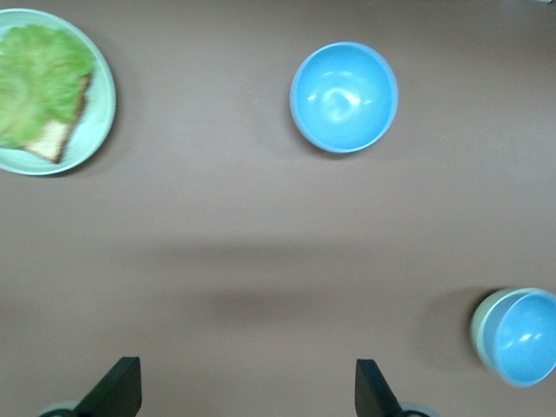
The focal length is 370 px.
| viewer distance to the blue bowl at (343,89) (m) | 0.497 |
| the blue bowl at (343,89) offset above or below gripper aim (wrist camera) (m; use signs: + is up) | 0.223 |
